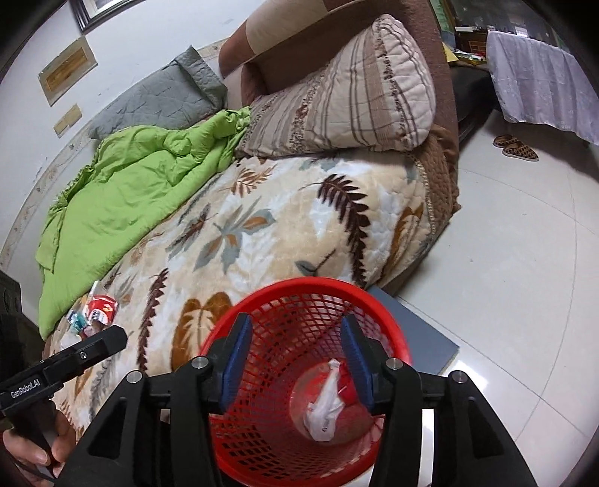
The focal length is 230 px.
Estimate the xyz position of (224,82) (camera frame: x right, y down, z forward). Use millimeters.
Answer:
(-328, -816, 791)

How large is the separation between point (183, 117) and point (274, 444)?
44.19 inches

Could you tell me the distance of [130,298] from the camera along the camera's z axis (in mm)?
390

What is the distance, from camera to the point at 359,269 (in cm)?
33.4

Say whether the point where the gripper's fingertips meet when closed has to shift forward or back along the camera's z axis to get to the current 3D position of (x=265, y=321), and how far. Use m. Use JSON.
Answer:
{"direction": "forward", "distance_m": 0.127}

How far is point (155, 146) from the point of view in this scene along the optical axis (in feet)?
2.26

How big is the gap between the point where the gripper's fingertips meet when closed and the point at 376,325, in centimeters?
9.3

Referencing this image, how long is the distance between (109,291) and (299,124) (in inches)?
26.00

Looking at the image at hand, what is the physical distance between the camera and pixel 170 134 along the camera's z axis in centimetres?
66.9

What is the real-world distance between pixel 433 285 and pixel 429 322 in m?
0.12

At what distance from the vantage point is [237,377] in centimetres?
8.1

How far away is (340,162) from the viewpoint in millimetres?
384

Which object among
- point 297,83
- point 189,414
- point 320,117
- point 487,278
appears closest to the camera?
point 189,414

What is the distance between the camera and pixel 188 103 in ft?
2.51

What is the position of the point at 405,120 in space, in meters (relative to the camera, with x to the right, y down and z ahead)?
(0.170, -0.215, 0.280)

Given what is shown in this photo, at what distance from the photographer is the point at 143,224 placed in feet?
2.03

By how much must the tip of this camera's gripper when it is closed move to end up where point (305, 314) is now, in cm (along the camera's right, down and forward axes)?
(1.0, 2.6, 12.8)

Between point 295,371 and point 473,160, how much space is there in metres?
1.29

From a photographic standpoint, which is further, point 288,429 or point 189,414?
point 288,429

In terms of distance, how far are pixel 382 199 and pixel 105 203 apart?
92.0 centimetres

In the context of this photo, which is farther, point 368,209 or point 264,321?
point 368,209

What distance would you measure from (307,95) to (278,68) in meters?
0.35

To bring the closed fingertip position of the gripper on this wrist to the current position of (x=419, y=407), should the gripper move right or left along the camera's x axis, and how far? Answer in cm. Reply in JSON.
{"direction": "right", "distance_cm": 3.9}

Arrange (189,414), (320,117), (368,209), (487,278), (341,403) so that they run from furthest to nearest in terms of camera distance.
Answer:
1. (487,278)
2. (320,117)
3. (368,209)
4. (341,403)
5. (189,414)

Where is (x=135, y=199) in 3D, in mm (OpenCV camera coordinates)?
(-582, -215, 667)

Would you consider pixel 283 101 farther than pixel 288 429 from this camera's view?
Yes

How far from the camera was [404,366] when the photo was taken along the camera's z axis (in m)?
0.07
